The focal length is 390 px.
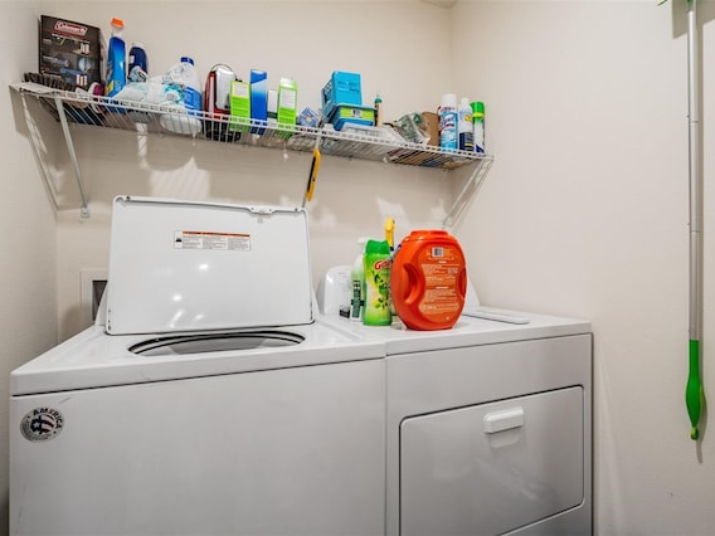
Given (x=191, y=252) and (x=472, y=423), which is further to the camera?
(x=191, y=252)

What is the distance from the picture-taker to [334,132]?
1594 mm

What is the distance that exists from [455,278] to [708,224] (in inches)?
29.1

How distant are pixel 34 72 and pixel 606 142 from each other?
204cm

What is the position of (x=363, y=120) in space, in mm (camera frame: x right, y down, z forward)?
(26, -626, 1634)

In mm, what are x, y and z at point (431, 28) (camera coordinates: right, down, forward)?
(426, -1380, 2210)

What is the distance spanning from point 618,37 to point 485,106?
68 centimetres

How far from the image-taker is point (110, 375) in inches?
31.9

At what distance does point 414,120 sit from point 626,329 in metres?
1.24

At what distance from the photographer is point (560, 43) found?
1.55 m

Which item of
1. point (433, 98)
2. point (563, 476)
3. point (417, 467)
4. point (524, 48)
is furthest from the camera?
point (433, 98)

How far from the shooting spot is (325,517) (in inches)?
38.4

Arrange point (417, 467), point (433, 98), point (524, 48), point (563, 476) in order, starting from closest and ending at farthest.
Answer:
1. point (417, 467)
2. point (563, 476)
3. point (524, 48)
4. point (433, 98)

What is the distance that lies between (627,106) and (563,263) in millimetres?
601

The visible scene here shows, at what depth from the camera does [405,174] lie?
6.93 feet

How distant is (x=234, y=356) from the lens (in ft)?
2.96

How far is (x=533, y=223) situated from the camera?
1.69 metres

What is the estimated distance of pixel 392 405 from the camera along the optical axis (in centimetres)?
107

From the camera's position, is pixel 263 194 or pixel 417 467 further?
pixel 263 194

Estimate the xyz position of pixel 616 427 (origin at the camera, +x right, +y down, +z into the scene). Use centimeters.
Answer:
(92, 57, 134)

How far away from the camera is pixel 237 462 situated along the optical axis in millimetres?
890

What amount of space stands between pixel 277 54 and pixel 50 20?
84 centimetres

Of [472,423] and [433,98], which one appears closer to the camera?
[472,423]
